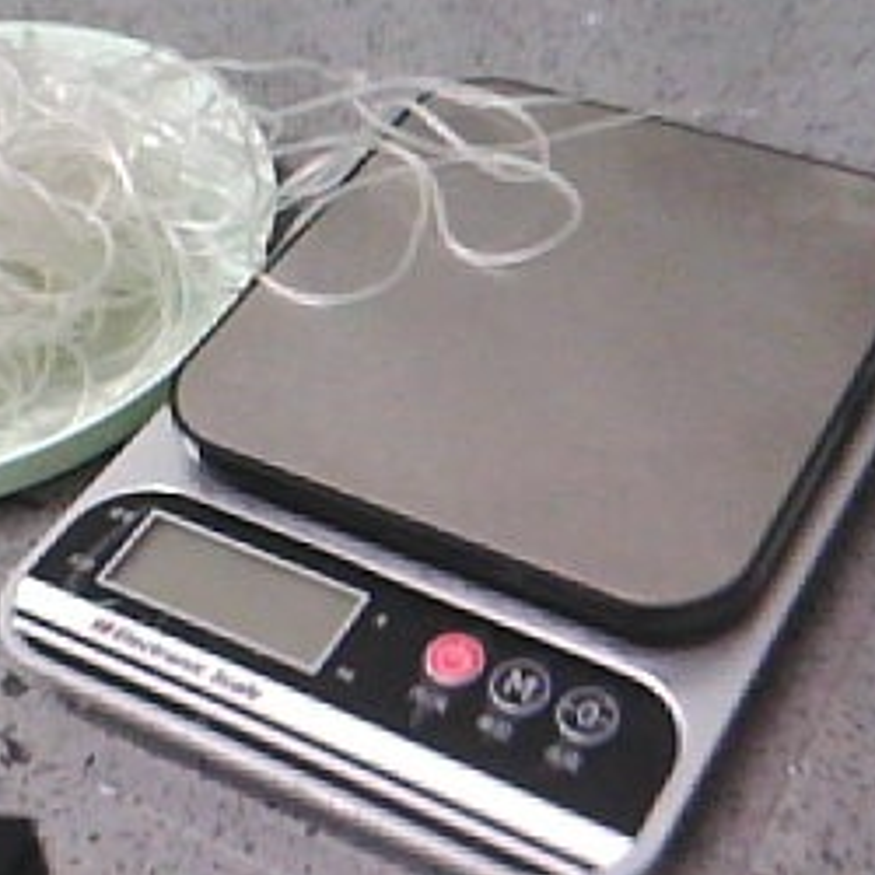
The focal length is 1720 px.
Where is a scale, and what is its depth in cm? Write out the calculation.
Pixel: (449, 561)
Edge pixels: (233, 309), (793, 604)
Apparent size = √((793 - 233)² + (604 - 309)²) = 633 px
True size ≈ 14.1 cm
Distance from the camera = focal length × true size / apparent size = 1720 × 14.1 / 633 = 38.3 cm
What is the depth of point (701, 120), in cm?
49.0
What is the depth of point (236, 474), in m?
0.369
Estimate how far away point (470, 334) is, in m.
0.383
